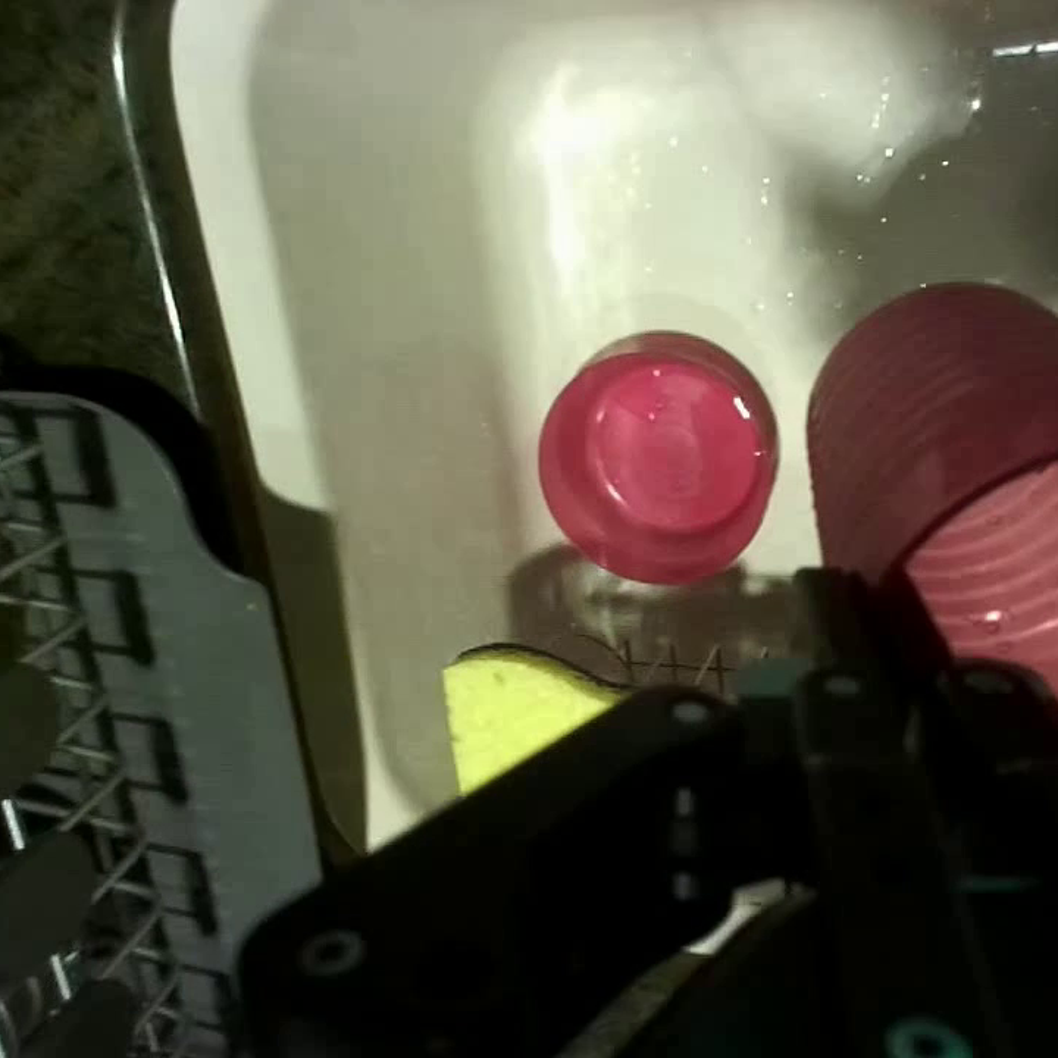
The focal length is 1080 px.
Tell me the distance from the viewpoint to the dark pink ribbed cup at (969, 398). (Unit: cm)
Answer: The camera is 16.4 cm from the dark pink ribbed cup at (969, 398).
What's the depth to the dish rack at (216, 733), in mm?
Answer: Depth: 416 mm.
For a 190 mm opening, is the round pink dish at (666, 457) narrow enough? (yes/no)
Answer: yes
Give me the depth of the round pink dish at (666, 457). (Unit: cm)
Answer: Maybe 57.5 cm.
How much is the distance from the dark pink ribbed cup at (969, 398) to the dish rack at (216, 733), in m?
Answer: Roughly 0.347 m.
